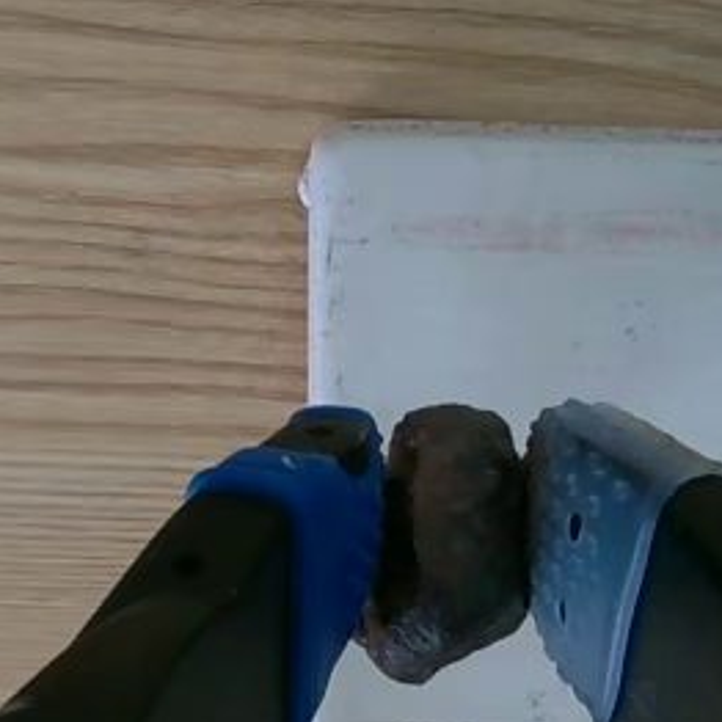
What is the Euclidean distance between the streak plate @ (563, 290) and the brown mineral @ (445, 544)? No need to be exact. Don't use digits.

three centimetres

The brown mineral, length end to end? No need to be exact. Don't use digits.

three centimetres

